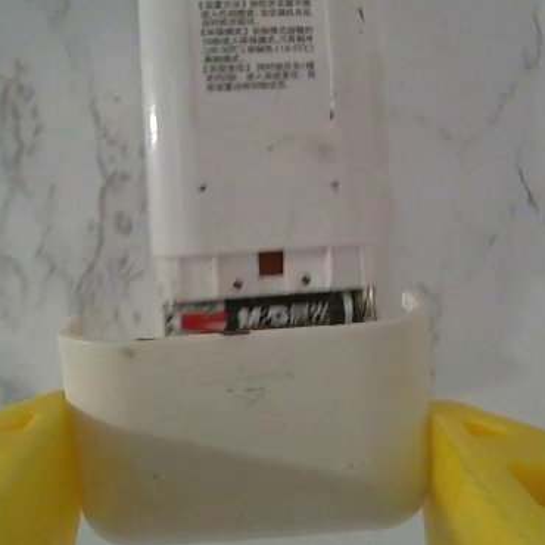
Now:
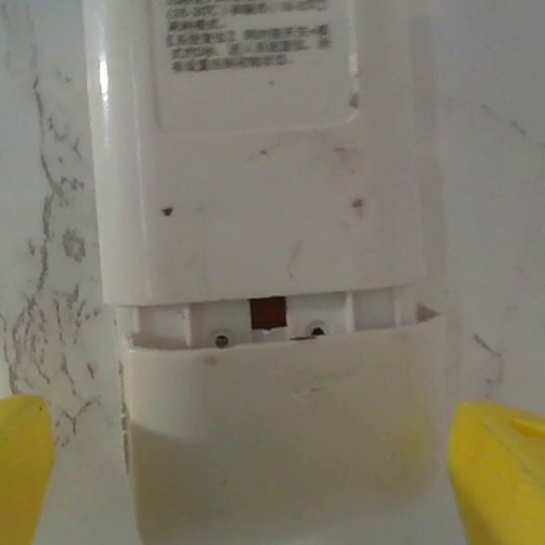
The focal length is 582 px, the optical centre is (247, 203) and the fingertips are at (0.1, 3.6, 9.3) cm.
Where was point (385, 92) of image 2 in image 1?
[353, 108]
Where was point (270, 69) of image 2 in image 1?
[274, 91]
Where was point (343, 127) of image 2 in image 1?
[325, 132]
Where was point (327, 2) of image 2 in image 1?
[313, 46]
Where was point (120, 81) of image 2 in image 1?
[167, 97]
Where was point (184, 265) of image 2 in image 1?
[214, 227]
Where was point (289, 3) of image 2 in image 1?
[287, 46]
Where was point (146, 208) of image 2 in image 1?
[186, 187]
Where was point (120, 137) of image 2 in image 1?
[167, 137]
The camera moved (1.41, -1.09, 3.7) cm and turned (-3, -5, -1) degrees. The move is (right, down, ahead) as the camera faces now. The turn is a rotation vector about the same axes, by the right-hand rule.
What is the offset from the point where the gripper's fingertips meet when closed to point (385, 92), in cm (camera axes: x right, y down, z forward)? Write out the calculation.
In image 1: (353, 108)
Lens distortion: small
Corrected for the turn = (353, 108) rotated by (3, 5, 1) degrees = (410, 77)
Parallax in x = 410 - 385 = 25 px
Pixels from centre = 410 - 247 = 163 px
Depth = (focal length * move right - pixels from centre * move ahead) / parallax = (582 * 1.41 - 163 * 3.7) / 25 = (820.62 - 603.1) / 25 = 217.52 / 25 = 8.7 cm
Right of the camera = (x - centre x) * depth / focal length = (385 - 247) * 8.7 / 582 = 2.1 cm
Down from the camera = (y - centre y) * depth / focal length = (92 - 203) * 8.7 / 582 = -1.7 cm
Offset = (right, down, depth) - fingertips = (2.1, -1.7, 8.7) - (0.1, 3.6, 9.3) = (2.0, -5.3, -0.6) cm
Between the fingers? no
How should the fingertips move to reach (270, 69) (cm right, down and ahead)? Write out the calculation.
In image 1: (274, 91)
Lens distortion: small
Corrected for the turn = (274, 91) rotated by (3, 5, 1) degrees = (328, 59)
Parallax in x = 328 - 270 = 58 px
Pixels from centre = 328 - 247 = 81 px
Depth = (focal length * move right - pixels from centre * move ahead) / parallax = (582 * 1.41 - 81 * 3.7) / 58 = (820.62 - 299.7) / 58 = 520.92 / 58 = 9.0 cm
Right of the camera = (x - centre x) * depth / focal length = (270 - 247) * 9.0 / 582 = 0.4 cm
Down from the camera = (y - centre y) * depth / focal length = (69 - 203) * 9.0 / 582 = -2.1 cm
Offset = (right, down, depth) - fingertips = (0.4, -2.1, 9.0) - (0.1, 3.6, 9.3) = (0.3, -5.7, -0.3) cm
Between the fingers? no
